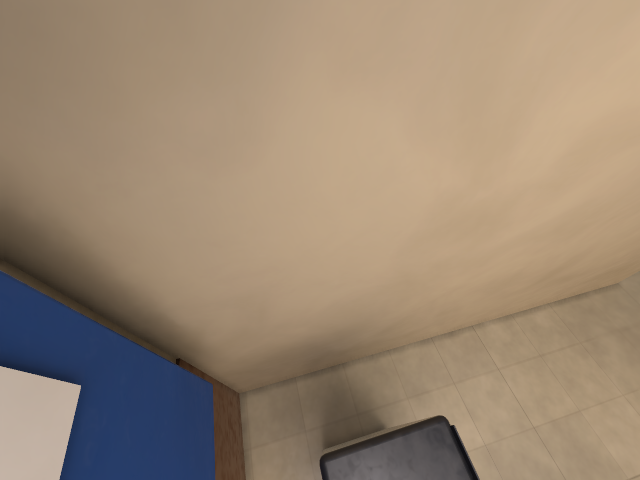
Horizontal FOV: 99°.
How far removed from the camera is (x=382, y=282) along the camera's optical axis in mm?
896

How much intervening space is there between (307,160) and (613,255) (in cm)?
177.7

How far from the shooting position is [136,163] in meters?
0.37

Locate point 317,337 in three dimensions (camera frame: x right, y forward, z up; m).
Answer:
(-0.011, 1.169, -0.417)

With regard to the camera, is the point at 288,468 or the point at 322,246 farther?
the point at 288,468

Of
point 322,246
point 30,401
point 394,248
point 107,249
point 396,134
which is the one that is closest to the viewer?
point 30,401

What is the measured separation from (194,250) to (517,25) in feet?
2.03

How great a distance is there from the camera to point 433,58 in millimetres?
366

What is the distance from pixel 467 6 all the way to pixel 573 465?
209.6 cm

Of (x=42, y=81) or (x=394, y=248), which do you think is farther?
(x=394, y=248)

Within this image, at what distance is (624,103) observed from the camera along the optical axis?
0.53m

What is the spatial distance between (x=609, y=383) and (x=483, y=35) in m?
2.24

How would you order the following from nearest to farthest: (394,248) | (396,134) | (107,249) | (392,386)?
(396,134) → (107,249) → (394,248) → (392,386)

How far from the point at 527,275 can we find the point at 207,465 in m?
1.42

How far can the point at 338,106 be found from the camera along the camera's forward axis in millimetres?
384

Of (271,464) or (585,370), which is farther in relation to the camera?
(585,370)

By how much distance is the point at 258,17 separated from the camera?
28.5 centimetres

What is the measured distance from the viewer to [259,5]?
0.28 m

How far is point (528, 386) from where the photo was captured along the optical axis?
160.3 cm

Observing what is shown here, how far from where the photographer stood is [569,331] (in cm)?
179.0

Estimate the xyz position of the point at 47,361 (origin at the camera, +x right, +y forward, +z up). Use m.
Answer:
(-0.312, 0.313, -0.139)

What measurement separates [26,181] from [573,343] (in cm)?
254.4

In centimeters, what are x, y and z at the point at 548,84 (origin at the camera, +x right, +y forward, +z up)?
(37.5, 44.8, 25.5)
